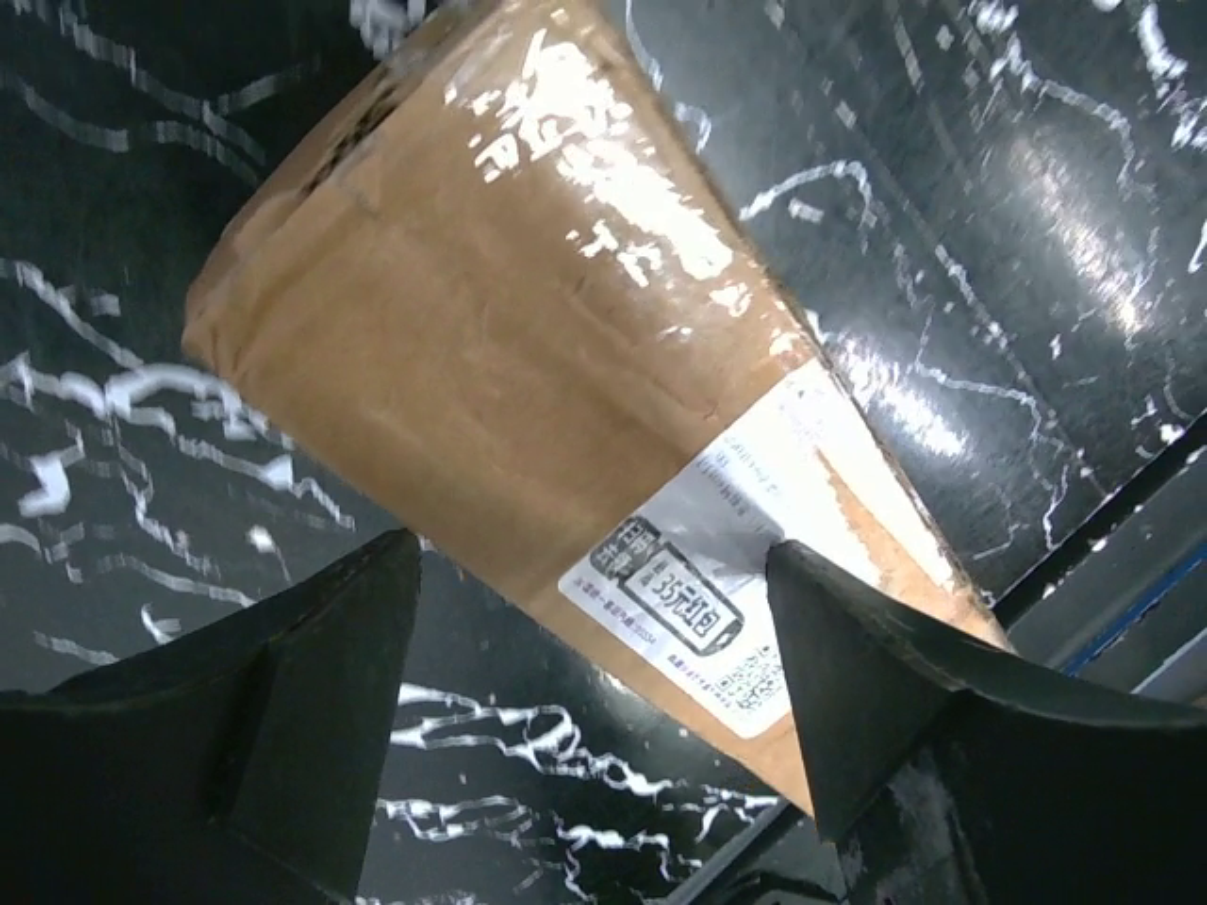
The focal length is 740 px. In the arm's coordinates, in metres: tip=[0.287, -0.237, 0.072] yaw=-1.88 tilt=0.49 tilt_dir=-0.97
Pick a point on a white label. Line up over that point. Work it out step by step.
White label: at (672, 583)
Where the gripper would land: (596, 554)
Offset right in the picture ≈ 0.012 m
Offset up in the picture ≈ -0.001 m
Picture right, in the arm's axes = (cos(yaw), sin(yaw)) = (cos(-1.88), sin(-1.88)) = (-0.304, -0.953)
Picture up, in the arm's axes = (-sin(yaw), cos(yaw)) = (0.953, -0.304)
Move = offset right × picture right + offset up × picture up = 0.012 × (-0.304, -0.953) + (-0.001) × (0.953, -0.304) = (-0.005, -0.011) m
New position = tip + move = (0.287, -0.237) + (-0.005, -0.011) = (0.282, -0.248) m
Distance to move = √((-0.005)² + (-0.011)²) = 0.012 m
Lined up before moving (within 0.02 m)? 0.012 < 0.02, so yes
